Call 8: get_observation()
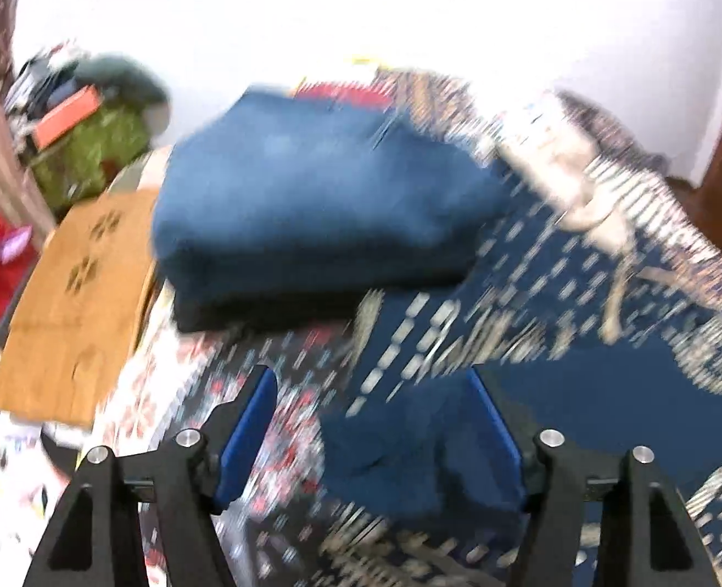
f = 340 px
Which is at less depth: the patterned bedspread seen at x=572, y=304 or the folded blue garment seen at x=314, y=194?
The folded blue garment.
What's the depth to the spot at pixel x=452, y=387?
202 millimeters.
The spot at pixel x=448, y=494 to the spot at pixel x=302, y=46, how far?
1385 millimeters.
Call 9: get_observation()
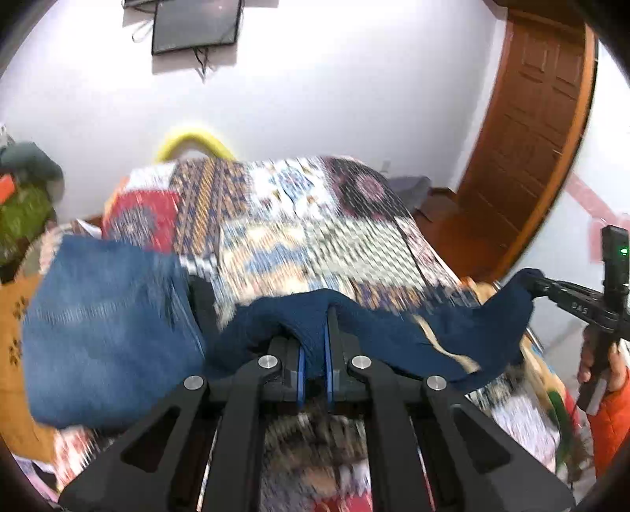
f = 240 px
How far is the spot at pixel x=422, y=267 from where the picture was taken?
498 millimeters.
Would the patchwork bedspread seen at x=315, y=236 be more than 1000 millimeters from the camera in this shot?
Nope.
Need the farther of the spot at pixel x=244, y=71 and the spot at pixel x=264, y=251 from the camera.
The spot at pixel x=244, y=71.
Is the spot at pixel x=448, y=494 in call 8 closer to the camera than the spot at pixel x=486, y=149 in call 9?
Yep.
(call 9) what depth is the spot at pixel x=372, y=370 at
71 millimeters.
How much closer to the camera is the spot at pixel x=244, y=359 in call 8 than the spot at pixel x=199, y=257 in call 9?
152 millimeters.
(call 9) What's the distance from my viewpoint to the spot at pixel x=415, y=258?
514 millimeters.
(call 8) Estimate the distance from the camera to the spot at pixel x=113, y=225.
519 millimeters.
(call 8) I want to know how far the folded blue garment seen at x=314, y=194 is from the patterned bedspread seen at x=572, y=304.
223 millimeters.
